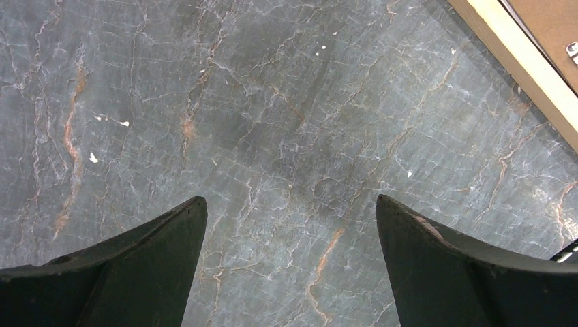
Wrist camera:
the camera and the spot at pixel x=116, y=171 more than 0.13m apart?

Yes.

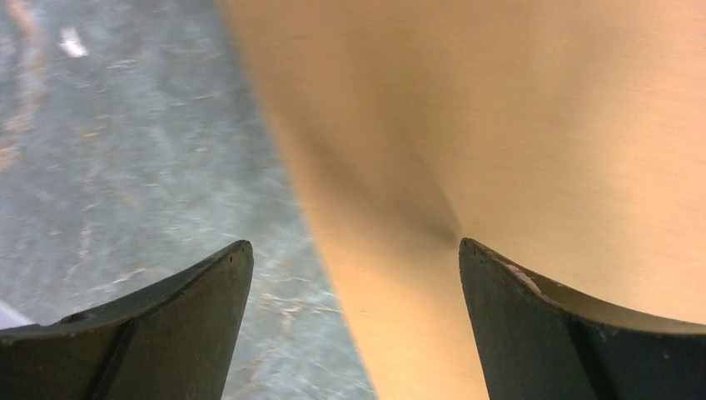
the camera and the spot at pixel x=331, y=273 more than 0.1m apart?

Yes.

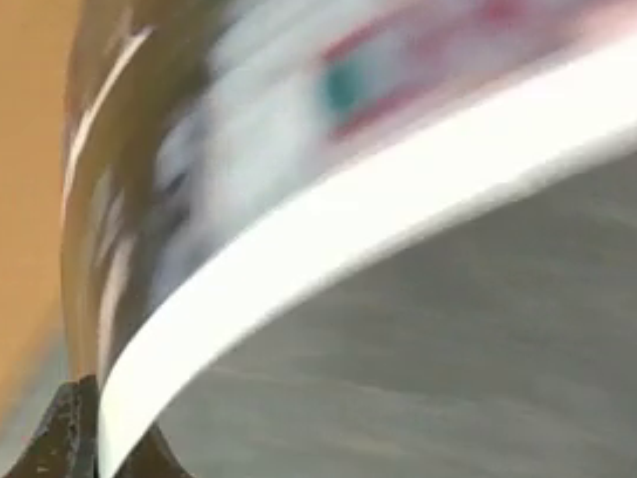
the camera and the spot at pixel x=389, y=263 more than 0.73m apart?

No.

